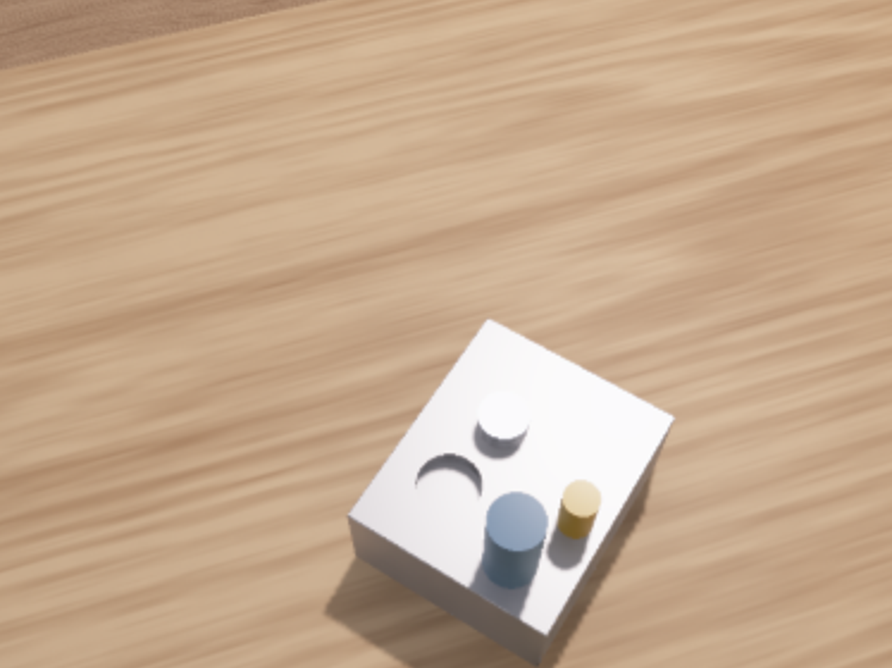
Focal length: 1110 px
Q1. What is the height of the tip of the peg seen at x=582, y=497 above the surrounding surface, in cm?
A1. roughly 2 centimeters

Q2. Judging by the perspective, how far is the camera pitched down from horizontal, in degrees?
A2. roughly 59°

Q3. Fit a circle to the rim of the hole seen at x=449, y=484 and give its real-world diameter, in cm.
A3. roughly 3 centimeters

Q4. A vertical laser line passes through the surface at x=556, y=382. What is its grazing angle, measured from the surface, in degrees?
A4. roughly 90°

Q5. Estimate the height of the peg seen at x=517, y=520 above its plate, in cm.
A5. roughly 4 centimeters

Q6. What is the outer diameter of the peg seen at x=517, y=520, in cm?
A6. roughly 2 centimeters

